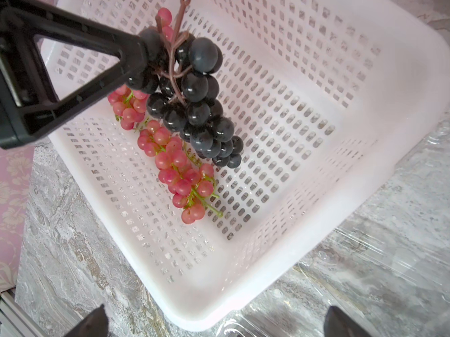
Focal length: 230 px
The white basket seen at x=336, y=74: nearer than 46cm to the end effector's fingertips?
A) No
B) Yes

B

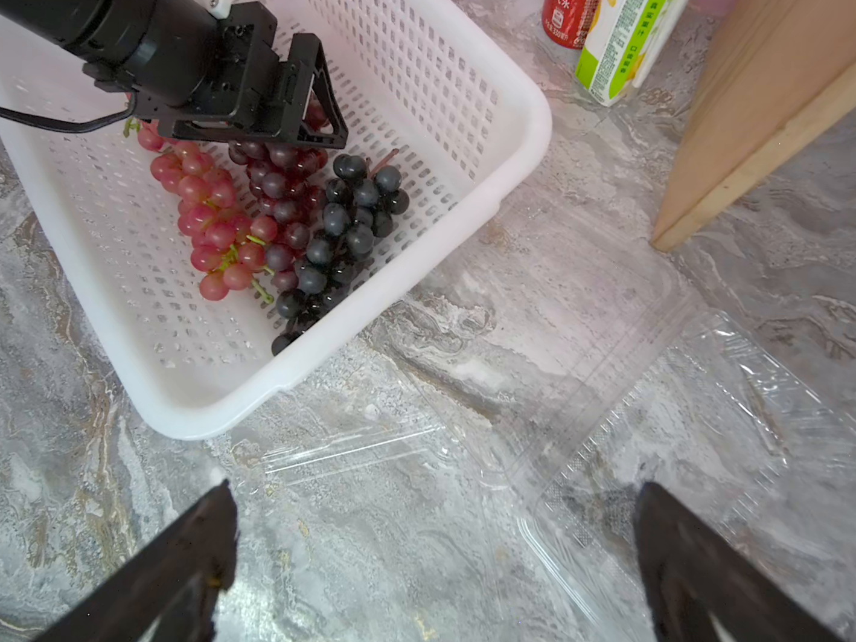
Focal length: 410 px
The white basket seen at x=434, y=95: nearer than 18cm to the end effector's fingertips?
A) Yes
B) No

B

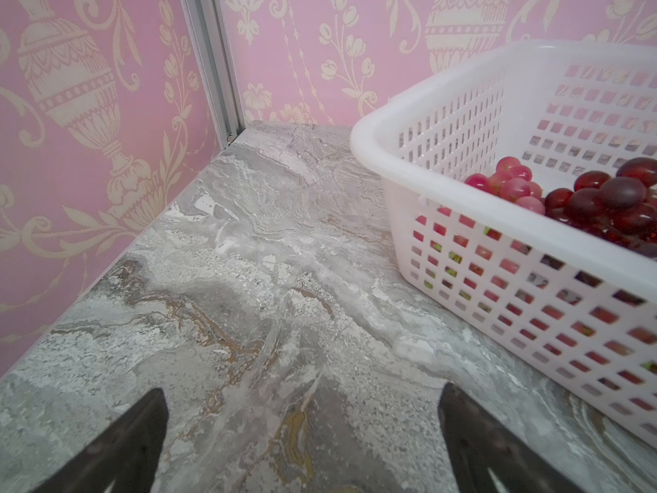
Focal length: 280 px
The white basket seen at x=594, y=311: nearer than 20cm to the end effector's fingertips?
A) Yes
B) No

A

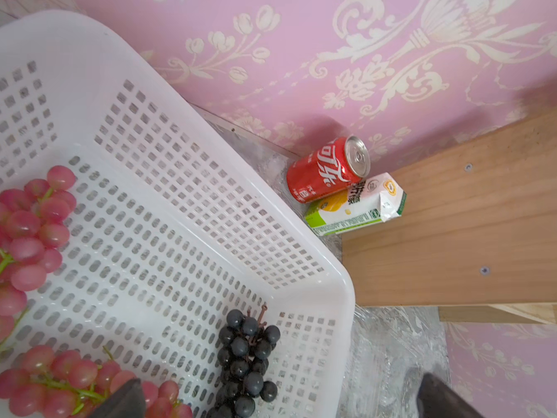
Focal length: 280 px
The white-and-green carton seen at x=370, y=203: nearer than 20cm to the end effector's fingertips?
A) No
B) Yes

A

